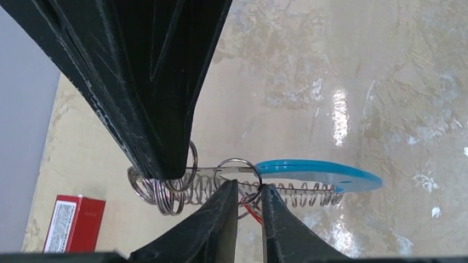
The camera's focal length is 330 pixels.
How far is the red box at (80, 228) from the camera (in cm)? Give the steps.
Real size ≈ 6.2 cm
Edges: (51, 221), (97, 232)
Size in the image = √((97 - 51)² + (232 - 221)²) = 47 px
Distance from the camera = focal length · real size / size in the image = 330 · 6.2 / 47 = 43.5 cm
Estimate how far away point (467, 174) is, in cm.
33.1
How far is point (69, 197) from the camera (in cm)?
45.5
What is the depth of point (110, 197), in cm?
48.3
